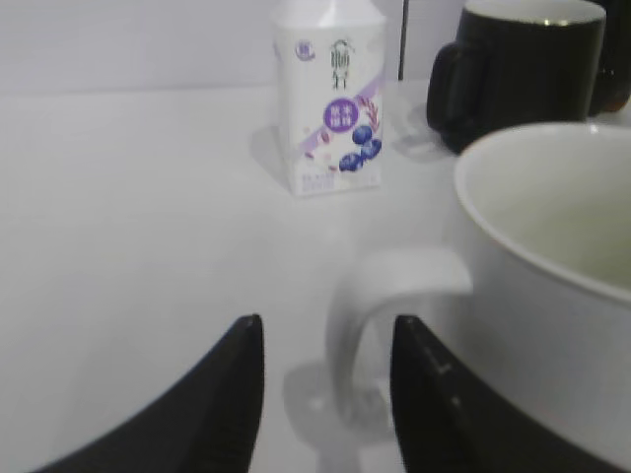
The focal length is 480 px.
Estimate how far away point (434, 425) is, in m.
0.082
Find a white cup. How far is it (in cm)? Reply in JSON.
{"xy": [526, 286], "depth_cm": 10.2}
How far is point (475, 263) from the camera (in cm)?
11.3
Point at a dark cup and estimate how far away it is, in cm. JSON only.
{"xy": [520, 63], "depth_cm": 27.2}
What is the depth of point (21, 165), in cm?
31.7
